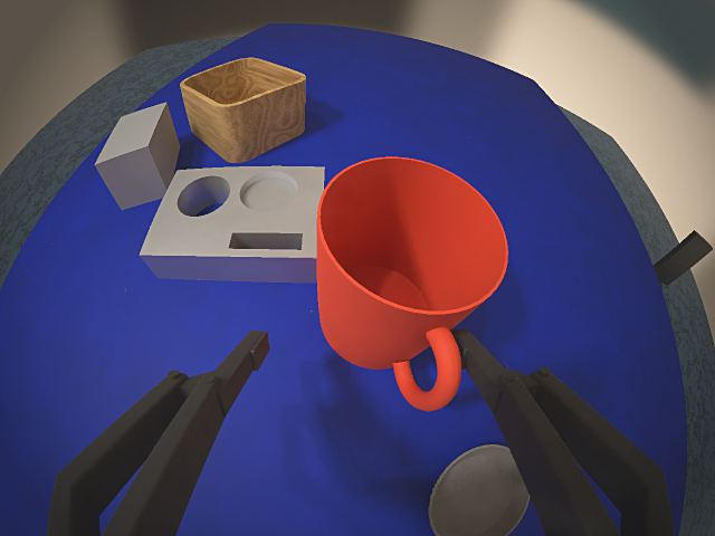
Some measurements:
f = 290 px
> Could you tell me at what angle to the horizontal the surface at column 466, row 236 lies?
90°
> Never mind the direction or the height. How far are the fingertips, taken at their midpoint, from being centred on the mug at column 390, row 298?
0.044 m
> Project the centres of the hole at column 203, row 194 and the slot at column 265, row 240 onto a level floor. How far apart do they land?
0.074 m
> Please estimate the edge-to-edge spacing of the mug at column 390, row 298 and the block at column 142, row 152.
0.187 m
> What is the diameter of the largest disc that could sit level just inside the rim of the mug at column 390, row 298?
0.082 m
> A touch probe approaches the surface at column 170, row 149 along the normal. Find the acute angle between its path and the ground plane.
0°
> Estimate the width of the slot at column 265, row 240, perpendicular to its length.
0.013 m
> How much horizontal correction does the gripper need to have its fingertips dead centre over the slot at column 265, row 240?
0.094 m
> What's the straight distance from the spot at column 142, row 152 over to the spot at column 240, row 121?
0.097 m
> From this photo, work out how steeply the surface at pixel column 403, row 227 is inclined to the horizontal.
89°
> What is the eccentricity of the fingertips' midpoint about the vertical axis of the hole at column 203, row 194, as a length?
0.166 m
